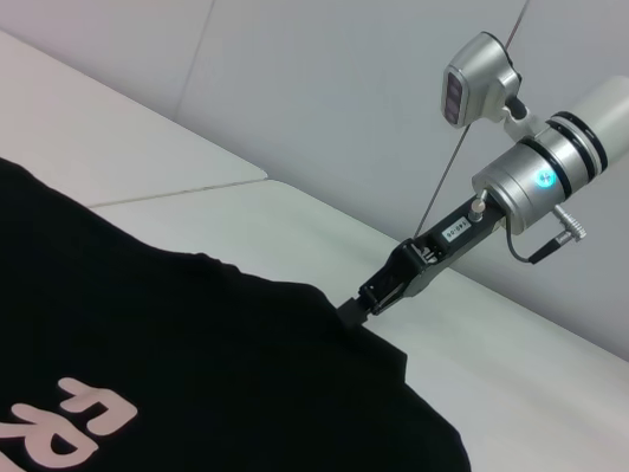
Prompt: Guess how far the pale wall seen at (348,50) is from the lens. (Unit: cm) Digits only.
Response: 86.7

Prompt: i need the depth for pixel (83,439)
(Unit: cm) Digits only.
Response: 34.5

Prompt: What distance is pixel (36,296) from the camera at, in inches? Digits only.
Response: 17.5

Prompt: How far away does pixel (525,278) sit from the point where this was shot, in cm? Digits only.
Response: 84.5

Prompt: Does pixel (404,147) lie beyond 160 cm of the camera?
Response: no

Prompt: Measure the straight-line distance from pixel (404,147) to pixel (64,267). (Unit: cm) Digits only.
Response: 48.5

